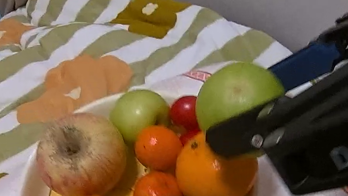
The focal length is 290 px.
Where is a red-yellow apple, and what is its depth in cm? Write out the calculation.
Position in the image: (81, 154)
Opposite edges: (36, 160), (127, 150)
Apparent size = √((127 - 36)² + (160 - 150)²) = 92 px
Physical size ≈ 7.3 cm
Depth = focal length × physical size / apparent size = 290 × 7.3 / 92 = 23.0 cm
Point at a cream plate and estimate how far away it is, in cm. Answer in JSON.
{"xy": [31, 179], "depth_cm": 24.3}
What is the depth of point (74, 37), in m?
0.738
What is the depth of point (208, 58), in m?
0.609
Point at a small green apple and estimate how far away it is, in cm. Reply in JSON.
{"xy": [139, 113], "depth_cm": 24.6}
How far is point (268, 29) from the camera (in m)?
0.867
